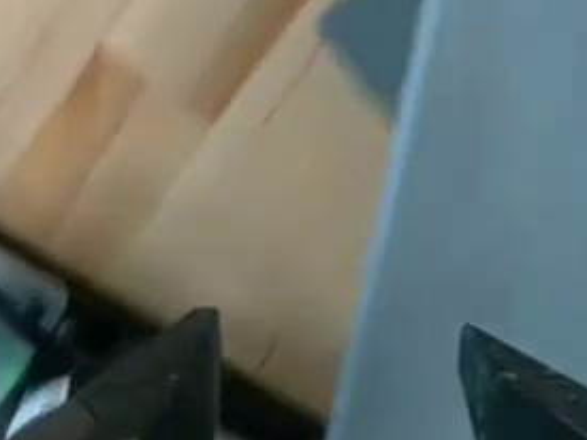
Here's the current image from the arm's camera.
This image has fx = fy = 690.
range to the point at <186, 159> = 0.24 metres.
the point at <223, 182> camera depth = 0.25 metres.
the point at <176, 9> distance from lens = 0.23 metres.
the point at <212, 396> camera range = 0.10 metres.
